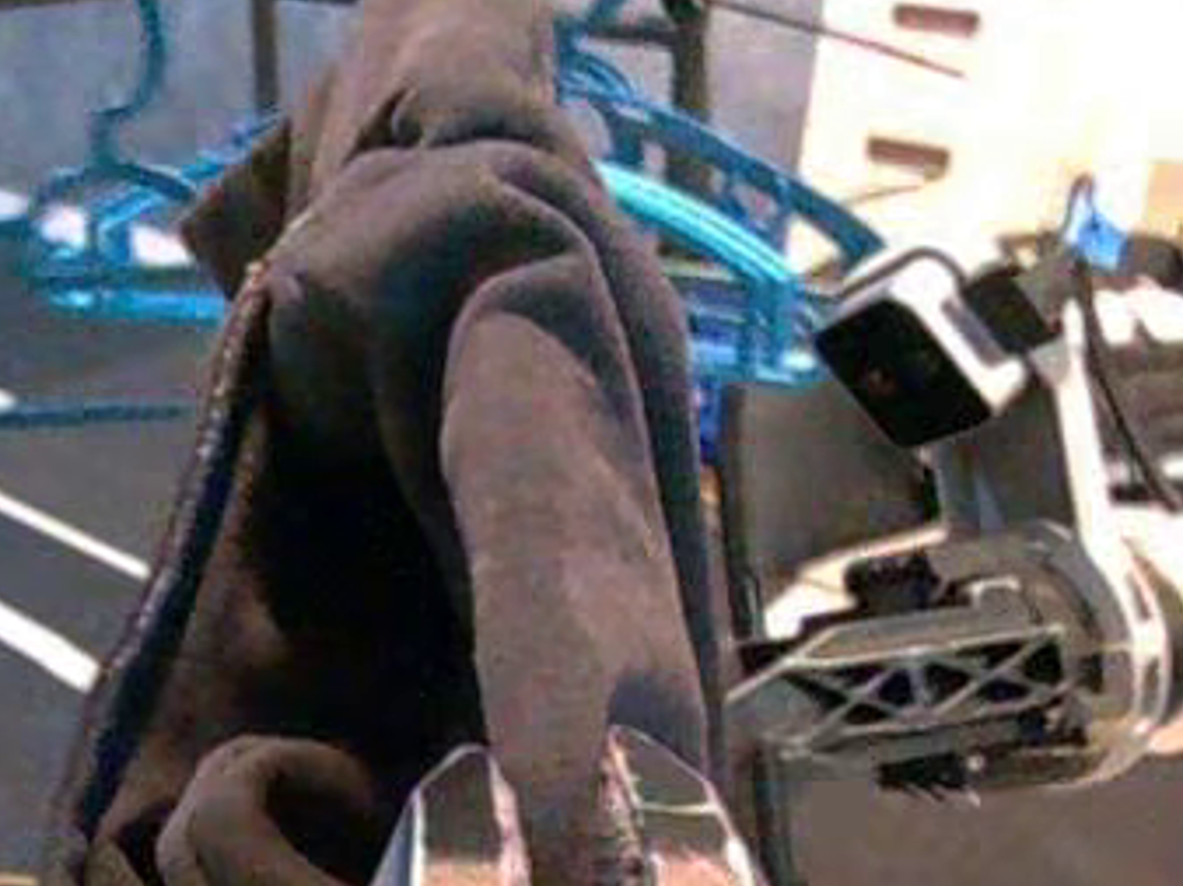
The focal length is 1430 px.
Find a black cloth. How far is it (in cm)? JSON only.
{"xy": [285, 684], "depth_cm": 14.2}
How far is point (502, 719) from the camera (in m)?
0.100
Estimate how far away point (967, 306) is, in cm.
33.6
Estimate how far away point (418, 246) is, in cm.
13.2
